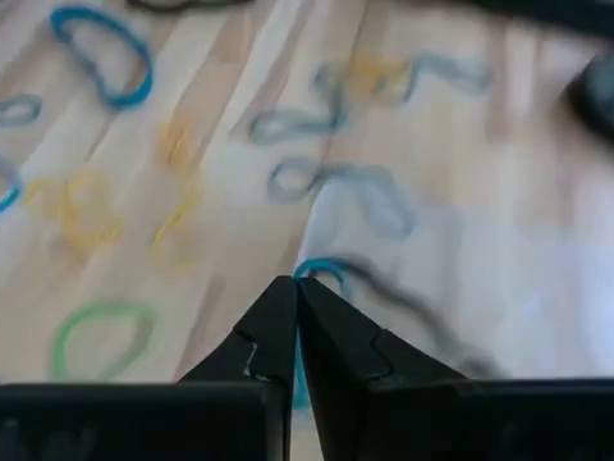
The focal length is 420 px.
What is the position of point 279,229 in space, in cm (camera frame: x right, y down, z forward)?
(-2.2, -0.1, 32.2)

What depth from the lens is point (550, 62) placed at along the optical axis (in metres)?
0.483

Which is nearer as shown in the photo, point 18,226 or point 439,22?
point 18,226

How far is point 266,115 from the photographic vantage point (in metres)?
0.379

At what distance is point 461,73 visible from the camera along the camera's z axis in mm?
451

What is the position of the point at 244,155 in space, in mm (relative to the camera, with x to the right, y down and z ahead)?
(-54, -64, 353)

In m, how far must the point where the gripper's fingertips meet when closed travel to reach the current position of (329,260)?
0.207

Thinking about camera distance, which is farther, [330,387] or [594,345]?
[594,345]

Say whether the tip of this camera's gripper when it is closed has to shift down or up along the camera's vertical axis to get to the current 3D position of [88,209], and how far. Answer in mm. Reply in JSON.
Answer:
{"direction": "up", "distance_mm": 34}

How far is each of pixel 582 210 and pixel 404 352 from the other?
1.252ft

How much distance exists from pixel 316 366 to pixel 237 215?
24.3 cm

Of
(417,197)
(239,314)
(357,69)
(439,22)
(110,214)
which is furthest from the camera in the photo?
(439,22)

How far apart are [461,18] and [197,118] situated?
34.2 cm

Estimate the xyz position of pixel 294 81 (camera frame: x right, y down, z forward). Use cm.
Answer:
(-1.3, -14.6, 40.8)

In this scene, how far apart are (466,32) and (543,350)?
358mm

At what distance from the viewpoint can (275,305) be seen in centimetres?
8.6

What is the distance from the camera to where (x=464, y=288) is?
0.323m

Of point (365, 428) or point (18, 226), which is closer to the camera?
point (365, 428)

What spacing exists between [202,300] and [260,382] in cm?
23.9

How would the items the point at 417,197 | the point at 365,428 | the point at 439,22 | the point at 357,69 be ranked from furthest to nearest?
1. the point at 439,22
2. the point at 357,69
3. the point at 417,197
4. the point at 365,428

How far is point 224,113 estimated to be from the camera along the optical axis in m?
0.373

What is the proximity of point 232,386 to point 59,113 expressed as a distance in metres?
0.391

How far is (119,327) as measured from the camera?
26.5 cm

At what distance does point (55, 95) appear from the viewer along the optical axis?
1.157ft

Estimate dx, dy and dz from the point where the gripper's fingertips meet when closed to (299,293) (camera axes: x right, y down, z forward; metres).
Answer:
(-0.001, -0.003, -0.013)

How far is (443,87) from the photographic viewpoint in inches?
17.12

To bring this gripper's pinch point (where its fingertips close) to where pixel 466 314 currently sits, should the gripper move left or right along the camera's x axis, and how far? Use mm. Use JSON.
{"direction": "right", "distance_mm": 114}
